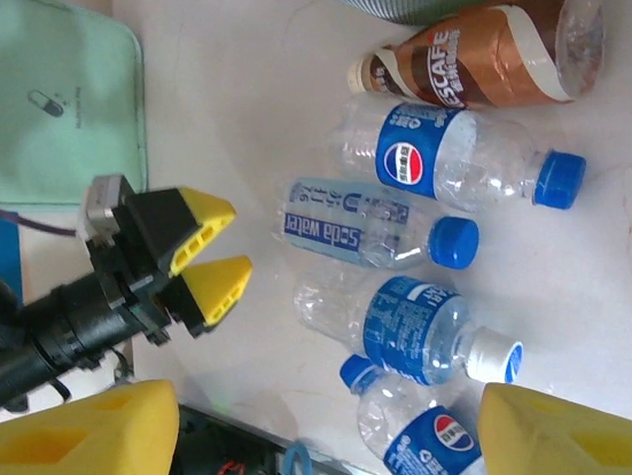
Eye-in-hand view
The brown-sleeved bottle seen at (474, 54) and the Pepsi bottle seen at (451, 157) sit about 55 millimetres from each other.
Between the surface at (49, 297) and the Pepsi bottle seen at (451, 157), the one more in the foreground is the Pepsi bottle seen at (451, 157).
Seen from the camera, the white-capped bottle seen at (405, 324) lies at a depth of 271 millimetres.
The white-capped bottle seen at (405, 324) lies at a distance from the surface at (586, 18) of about 188 millimetres.
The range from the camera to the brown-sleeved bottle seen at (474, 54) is 237 millimetres.
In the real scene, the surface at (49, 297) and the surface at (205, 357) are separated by 267 millimetres, point to point.
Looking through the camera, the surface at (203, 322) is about 364 millimetres away.
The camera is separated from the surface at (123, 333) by 312 millimetres.
